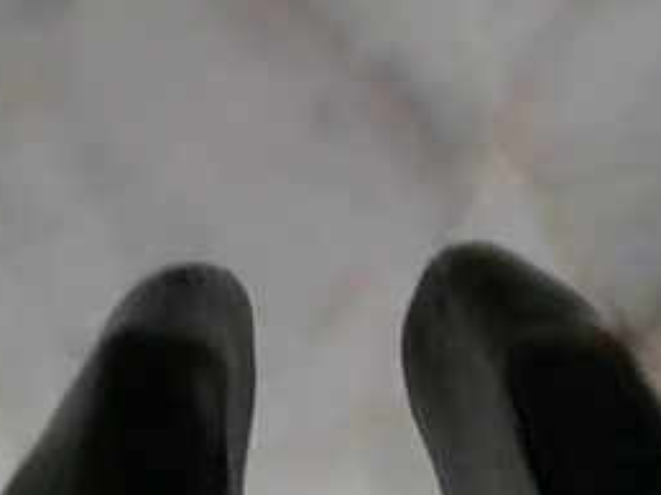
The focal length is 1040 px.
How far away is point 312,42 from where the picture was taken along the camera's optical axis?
750mm

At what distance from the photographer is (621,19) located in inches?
27.98

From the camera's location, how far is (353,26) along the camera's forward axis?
74.7cm

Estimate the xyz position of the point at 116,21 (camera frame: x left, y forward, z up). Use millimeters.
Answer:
(160, 775, 168)

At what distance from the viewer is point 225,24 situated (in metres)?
0.764

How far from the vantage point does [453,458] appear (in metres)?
0.085

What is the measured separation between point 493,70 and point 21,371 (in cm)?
39.4

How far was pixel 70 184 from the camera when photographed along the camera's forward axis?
2.514 ft

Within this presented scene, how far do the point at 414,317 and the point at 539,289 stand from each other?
18 mm

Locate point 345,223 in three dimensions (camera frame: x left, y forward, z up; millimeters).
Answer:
(-9, 718, 16)

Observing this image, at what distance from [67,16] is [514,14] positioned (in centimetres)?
32.5

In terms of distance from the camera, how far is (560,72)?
70.8 centimetres

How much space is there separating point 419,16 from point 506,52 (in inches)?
2.61

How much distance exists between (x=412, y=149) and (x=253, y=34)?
0.147 metres

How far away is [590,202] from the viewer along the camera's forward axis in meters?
0.688

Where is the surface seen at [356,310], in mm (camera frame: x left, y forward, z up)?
(-16, 708, -41)

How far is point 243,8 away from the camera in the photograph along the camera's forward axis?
0.764 metres
